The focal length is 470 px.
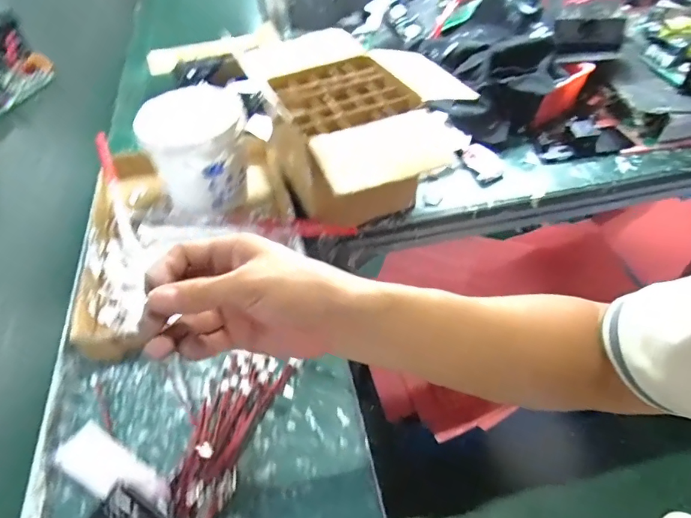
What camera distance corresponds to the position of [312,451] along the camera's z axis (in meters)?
0.412

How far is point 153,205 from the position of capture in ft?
2.000

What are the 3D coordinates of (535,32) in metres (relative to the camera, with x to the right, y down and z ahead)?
(0.278, -0.332, 0.691)

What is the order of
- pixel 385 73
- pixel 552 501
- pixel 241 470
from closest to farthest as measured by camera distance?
pixel 241 470
pixel 385 73
pixel 552 501

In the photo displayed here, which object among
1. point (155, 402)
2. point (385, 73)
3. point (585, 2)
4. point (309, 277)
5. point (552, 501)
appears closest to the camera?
point (309, 277)

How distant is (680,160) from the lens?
25.01 inches

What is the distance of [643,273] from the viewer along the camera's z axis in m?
1.298

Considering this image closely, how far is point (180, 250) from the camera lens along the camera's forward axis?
1.010 feet

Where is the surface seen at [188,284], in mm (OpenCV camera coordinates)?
(-95, 15, 286)

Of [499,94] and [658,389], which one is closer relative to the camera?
[658,389]

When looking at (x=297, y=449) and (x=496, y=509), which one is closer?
(x=297, y=449)

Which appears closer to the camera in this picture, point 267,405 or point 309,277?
point 309,277

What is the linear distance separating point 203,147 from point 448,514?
35.83 inches

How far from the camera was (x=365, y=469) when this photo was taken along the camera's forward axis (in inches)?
15.78

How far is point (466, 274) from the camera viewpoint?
40.42 inches

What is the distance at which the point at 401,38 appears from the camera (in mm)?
791

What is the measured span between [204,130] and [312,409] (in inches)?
12.80

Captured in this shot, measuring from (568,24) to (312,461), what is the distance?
0.677m

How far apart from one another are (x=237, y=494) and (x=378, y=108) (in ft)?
1.320

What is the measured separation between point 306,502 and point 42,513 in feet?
0.714

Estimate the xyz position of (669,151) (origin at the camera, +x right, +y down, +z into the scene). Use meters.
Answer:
(0.446, -0.148, 0.652)

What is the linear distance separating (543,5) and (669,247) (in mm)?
869

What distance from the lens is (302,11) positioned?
100.4 centimetres
